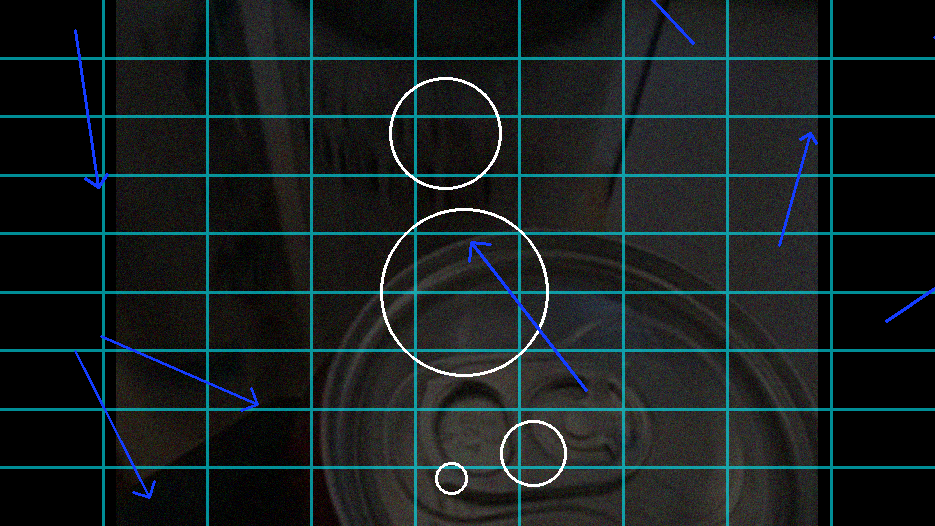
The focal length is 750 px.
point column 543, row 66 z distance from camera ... 11.1 cm
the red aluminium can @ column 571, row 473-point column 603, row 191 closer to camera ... the red aluminium can @ column 571, row 473
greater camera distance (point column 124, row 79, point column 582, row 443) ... point column 124, row 79
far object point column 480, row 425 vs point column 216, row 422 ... point column 216, row 422
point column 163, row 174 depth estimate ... 14.7 cm
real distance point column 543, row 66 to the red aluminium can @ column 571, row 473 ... 6.1 cm
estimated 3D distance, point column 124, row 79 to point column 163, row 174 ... 2.4 cm
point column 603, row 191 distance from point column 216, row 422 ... 18.1 cm
